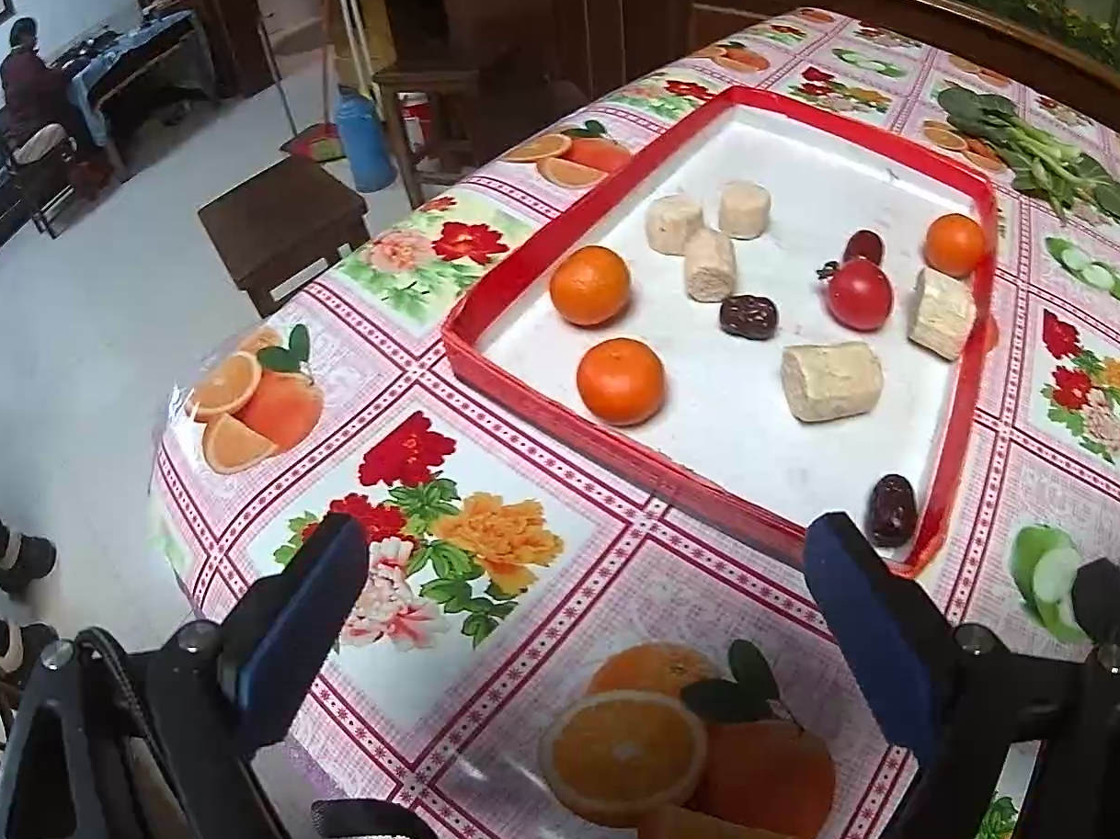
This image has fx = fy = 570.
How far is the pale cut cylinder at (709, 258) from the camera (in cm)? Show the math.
Actual size ~ 3.4 cm
Opposite edges: (708, 229), (711, 301)
Size in the image = sqrt((711 - 708)**2 + (301 - 229)**2) = 72 px
Depth = focal length * actual size / size in the image = 570 * 3.4 / 72 = 26.9 cm
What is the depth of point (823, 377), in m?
0.197
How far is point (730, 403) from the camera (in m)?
0.223
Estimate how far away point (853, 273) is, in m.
0.233
